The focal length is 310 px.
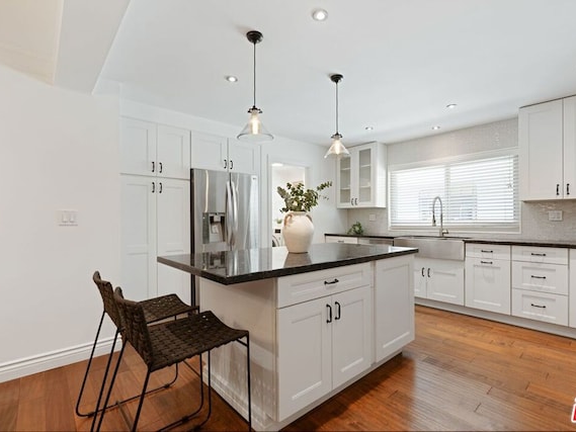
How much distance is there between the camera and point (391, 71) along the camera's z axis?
8.49 ft

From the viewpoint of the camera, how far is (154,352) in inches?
54.4

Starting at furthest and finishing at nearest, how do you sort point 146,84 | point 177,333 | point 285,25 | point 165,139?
point 165,139 > point 146,84 > point 285,25 > point 177,333

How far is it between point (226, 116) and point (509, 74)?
2.89 metres

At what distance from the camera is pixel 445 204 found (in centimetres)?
436

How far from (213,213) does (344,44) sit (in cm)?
243

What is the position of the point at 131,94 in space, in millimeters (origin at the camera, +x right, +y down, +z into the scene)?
(-1552, -1205, 3116)

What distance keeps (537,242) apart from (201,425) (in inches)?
139

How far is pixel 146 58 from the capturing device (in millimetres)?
2423

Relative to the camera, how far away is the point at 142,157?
11.1 ft

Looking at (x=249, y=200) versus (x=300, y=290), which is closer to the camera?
(x=300, y=290)

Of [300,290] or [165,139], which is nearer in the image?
[300,290]

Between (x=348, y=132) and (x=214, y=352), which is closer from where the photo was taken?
(x=214, y=352)

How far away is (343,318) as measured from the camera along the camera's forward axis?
1.96 meters

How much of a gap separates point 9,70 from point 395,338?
11.6ft

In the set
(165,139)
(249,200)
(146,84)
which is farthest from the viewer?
(249,200)

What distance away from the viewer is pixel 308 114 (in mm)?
3664

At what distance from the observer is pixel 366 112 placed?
357cm

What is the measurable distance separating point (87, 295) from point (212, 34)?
2.30m

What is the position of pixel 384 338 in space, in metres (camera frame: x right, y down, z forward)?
(0.72, 0.91, 2.28)

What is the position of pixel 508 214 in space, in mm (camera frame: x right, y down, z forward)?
(2750, -13, 3776)

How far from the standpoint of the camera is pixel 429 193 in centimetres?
454

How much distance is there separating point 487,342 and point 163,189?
3637 mm
